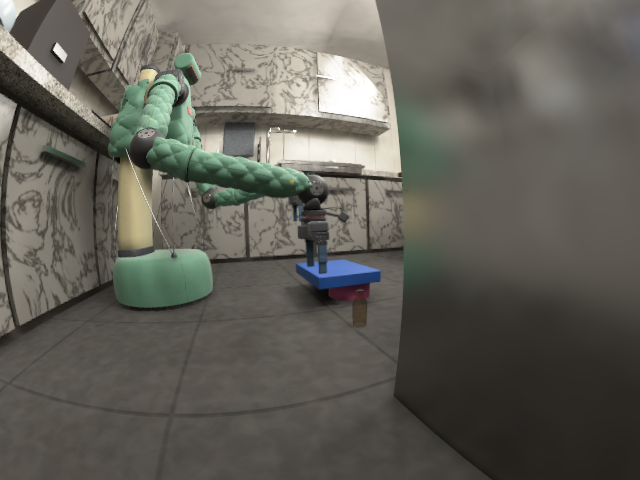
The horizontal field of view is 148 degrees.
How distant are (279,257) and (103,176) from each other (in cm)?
168.8

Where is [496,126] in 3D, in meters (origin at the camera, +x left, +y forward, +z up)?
(-0.190, 0.199, 0.122)

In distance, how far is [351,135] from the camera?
2.93 m

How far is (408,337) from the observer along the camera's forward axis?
1.210ft

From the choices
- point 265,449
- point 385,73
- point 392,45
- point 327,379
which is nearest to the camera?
point 265,449

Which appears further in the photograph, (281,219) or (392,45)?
(281,219)

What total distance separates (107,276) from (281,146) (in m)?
2.19

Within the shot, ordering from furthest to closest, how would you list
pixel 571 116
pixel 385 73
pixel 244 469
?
1. pixel 385 73
2. pixel 244 469
3. pixel 571 116

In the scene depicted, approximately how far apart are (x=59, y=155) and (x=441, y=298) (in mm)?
1338

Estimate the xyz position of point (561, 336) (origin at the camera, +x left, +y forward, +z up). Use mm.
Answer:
(-222, 136, -89)

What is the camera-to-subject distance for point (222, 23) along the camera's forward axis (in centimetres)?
191.7

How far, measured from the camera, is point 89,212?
904mm

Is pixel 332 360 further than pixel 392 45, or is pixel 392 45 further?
pixel 332 360

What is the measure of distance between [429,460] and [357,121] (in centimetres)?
291.8

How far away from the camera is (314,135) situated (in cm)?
277.4

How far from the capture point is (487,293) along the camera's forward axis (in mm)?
230

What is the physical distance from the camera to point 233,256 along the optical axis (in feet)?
7.11

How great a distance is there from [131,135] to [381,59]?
3.42 m

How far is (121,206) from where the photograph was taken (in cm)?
87.2

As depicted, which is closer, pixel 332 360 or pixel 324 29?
pixel 332 360

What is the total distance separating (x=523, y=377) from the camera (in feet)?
0.55

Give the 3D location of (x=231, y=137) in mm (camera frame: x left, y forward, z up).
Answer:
(960, 2410, 1112)

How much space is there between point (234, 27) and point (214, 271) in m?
2.77
